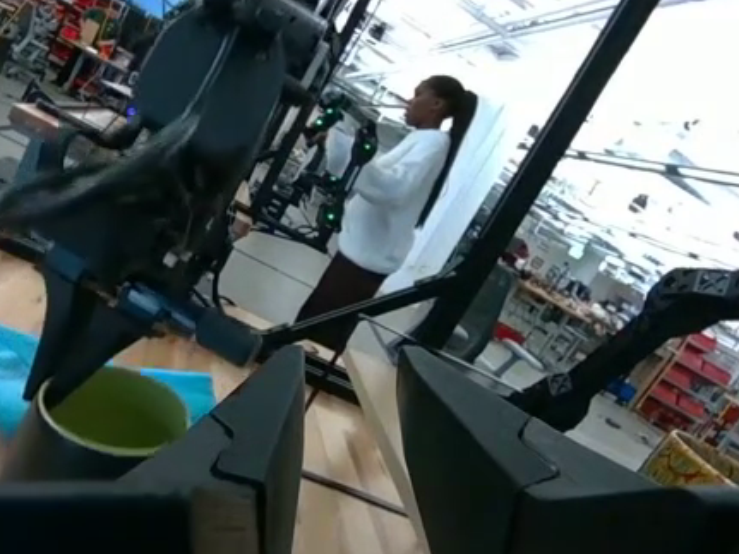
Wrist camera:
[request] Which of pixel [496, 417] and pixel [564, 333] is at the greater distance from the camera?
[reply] pixel [564, 333]
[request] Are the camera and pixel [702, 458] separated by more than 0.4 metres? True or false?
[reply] false
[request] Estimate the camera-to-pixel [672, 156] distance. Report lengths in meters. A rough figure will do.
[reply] roughly 4.6 metres
